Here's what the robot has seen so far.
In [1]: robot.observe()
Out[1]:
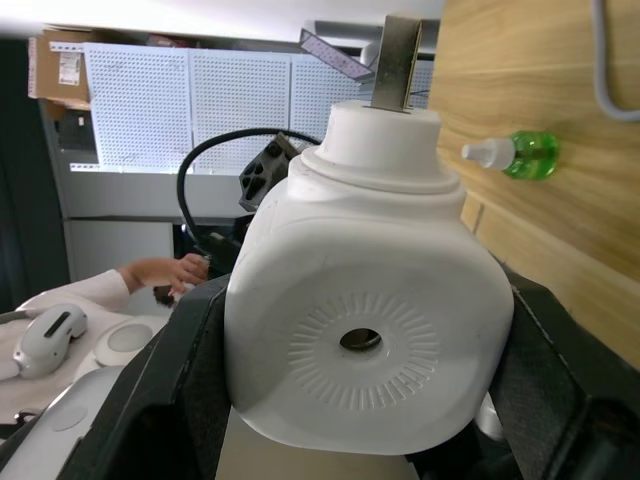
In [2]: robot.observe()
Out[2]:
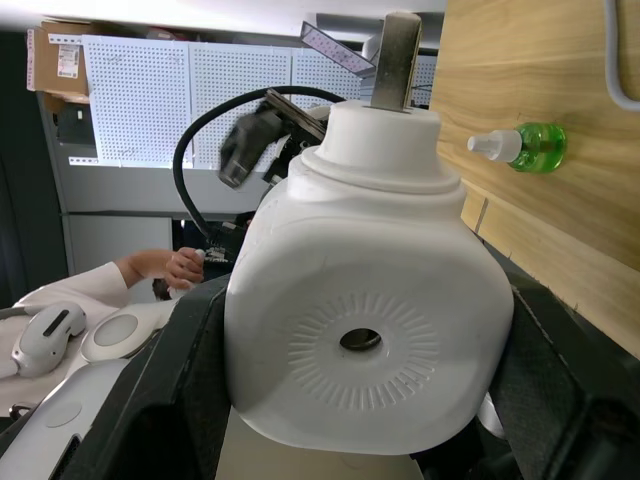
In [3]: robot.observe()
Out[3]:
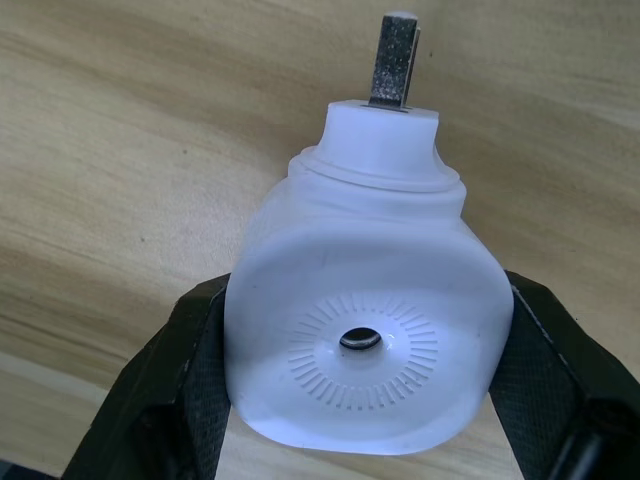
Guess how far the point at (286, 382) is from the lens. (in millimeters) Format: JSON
{"estimate_mm": 80}
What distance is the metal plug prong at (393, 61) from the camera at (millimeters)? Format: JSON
{"estimate_mm": 75}
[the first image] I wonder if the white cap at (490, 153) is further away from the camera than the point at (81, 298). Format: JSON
{"estimate": false}
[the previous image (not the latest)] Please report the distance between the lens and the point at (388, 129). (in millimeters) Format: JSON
{"estimate_mm": 66}
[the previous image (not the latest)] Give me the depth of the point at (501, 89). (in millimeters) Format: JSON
{"estimate_mm": 462}
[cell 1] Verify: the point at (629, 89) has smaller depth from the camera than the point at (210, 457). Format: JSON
{"estimate": false}
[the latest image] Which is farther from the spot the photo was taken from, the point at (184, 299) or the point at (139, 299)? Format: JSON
{"estimate": "point at (139, 299)"}
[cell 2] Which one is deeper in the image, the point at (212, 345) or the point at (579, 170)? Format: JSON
{"estimate": "point at (579, 170)"}
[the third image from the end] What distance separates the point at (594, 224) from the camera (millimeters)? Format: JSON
{"estimate_mm": 314}
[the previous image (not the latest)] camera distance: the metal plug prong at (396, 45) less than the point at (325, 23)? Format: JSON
{"estimate": true}
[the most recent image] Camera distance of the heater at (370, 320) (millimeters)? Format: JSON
{"estimate_mm": 77}
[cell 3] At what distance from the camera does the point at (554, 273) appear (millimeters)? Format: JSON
{"estimate_mm": 119}
